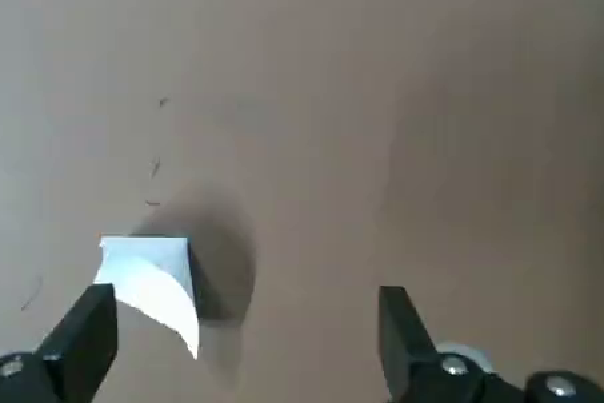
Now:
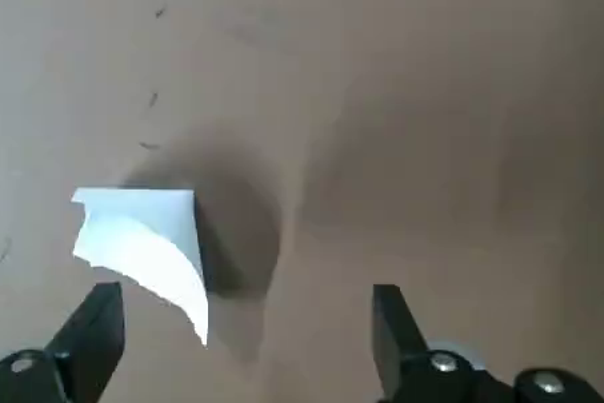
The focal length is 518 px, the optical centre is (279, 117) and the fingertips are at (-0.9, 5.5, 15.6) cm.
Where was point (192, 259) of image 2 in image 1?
[188, 291]
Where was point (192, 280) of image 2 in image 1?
[187, 308]
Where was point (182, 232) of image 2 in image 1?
[179, 270]
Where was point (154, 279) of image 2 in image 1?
[155, 309]
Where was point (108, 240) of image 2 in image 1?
[123, 275]
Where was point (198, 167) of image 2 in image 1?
[191, 220]
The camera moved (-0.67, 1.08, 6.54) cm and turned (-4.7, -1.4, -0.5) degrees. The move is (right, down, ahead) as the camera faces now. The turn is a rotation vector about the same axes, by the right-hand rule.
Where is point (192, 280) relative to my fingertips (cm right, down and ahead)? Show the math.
Same point in image 1: (187, 308)
Lens distortion: small
With the camera's turn undone = (187, 308) rotated by (4.7, 1.4, 0.5) degrees = (201, 260)
Disparity in y = 260 - 280 = -20 px
Pixels from centre = 260 - 117 = 143 px
Depth = (focal length × move down - pixels from centre × move ahead) / disparity = (518 × 1.08 - 143 × 6.54) / (-20) = (559.44 - 935.22) / (-20) = -375.78 / (-20) = 18.8 cm
Right of the camera = (x - centre x) × depth / focal length = (192 - 279) × 18.8 / 518 = -3.2 cm
Down from the camera = (y - centre y) × depth / focal length = (280 - 117) × 18.8 / 518 = 5.9 cm
From the fingertips = (right, down, depth) - fingertips = (-3.2, 5.9, 18.8) - (-0.9, 5.5, 15.6) = (-2.3, 0.4, 3.2) cm
Is that point where the fingertips would close? no
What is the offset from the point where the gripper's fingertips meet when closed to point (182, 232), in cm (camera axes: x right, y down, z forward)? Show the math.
Same point in image 1: (179, 270)
Lens distortion: small
With the camera's turn undone = (179, 270) rotated by (4.7, 1.4, 0.5) degrees = (193, 223)
Disparity in x = 193 - 182 = 11 px
Pixels from centre = 193 - 279 = -86 px
Depth = (focal length × move right - pixels from centre × move ahead) / disparity = (518 × (-0.67) - (-86) × 6.54) / 11 = (-347.06 - (-562.44)) / 11 = 215.38 / 11 = 19.6 cm
Right of the camera = (x - centre x) × depth / focal length = (182 - 279) × 19.6 / 518 = -3.7 cm
Down from the camera = (y - centre y) × depth / focal length = (232 - 117) × 19.6 / 518 = 4.4 cm
From the fingertips = (right, down, depth) - fingertips = (-3.7, 4.4, 19.6) - (-0.9, 5.5, 15.6) = (-2.8, -1.1, 4.0) cm
Is that point where the fingertips would close? no
